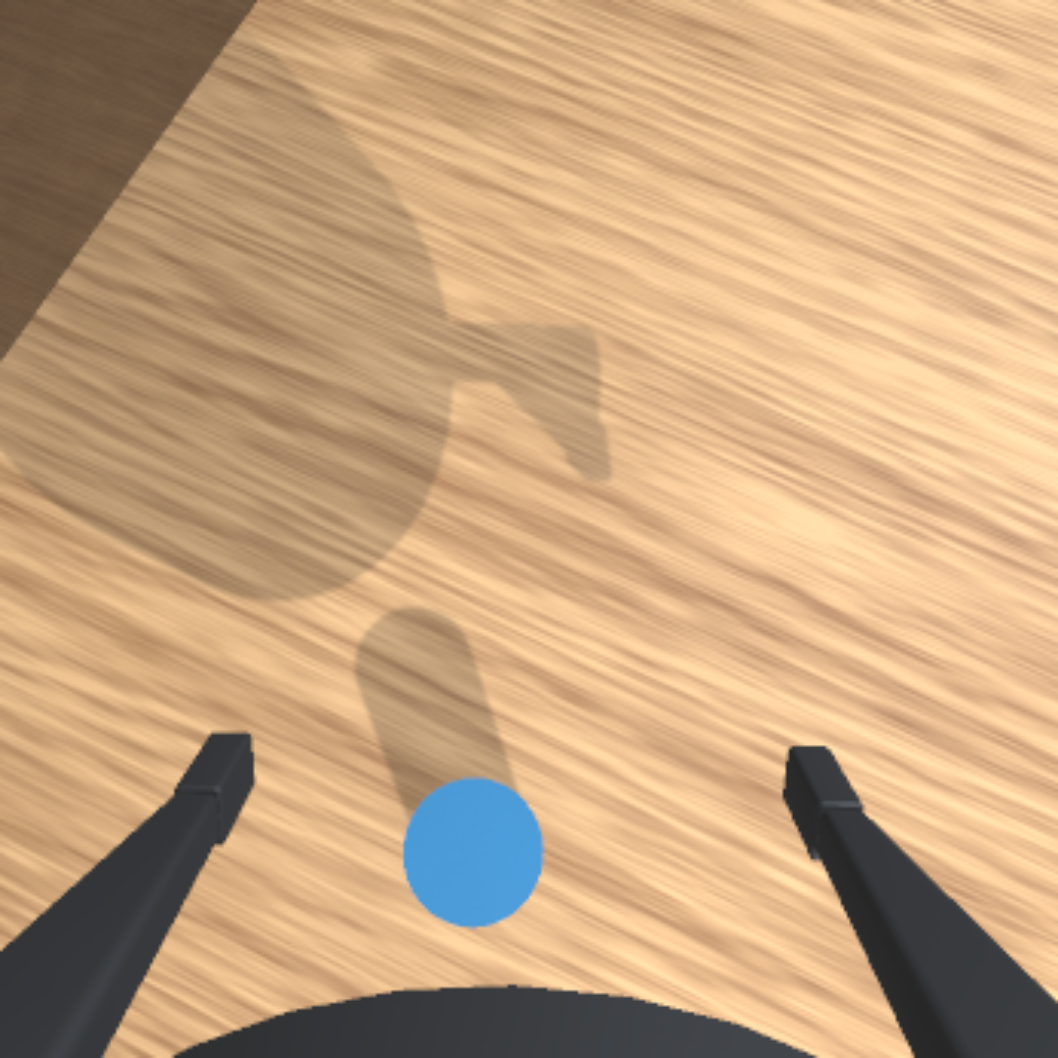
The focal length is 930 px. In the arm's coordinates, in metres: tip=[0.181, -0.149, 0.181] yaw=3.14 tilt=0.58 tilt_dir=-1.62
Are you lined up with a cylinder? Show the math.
Cylinder: at (472, 851)
Where the gripper would land: (506, 778)
Offset right in the image ≈ -0.007 m
Offset up in the image ≈ -0.015 m
Image right, in the arm's axes = (cos(yaw), sin(yaw)) = (cos(3.14), sin(3.14)) = (-1.000, 0.002)
Image up, in the arm's axes = (-sin(yaw), cos(yaw)) = (-0.002, -1.000)
Move = offset right * image right + offset up * image up = -0.007 * (-1.000, 0.002) + (-0.015) * (-0.002, -1.000) = (0.007, 0.015) m
Target = tip + move = (0.181, -0.149) + (0.007, 0.015) = (0.188, -0.134) m
Length of the move = sqrt(0.007^2 + 0.015^2) = 0.017 m
Lined up (within 0.02 m)? 0.017 < 0.02, so yes
